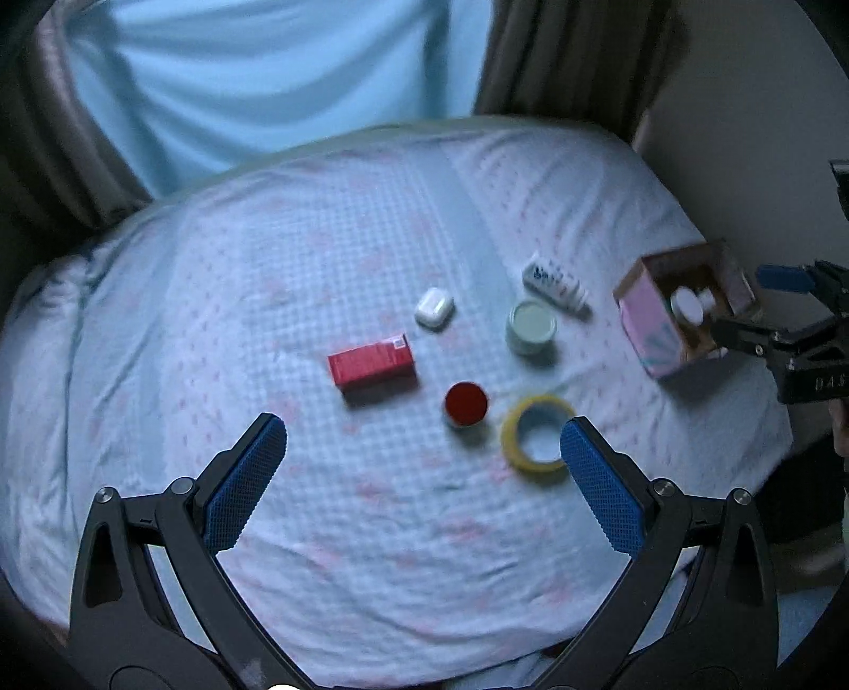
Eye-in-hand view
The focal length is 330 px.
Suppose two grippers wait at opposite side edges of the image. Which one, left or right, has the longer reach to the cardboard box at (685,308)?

Left.

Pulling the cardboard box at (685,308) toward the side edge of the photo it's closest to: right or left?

Right.

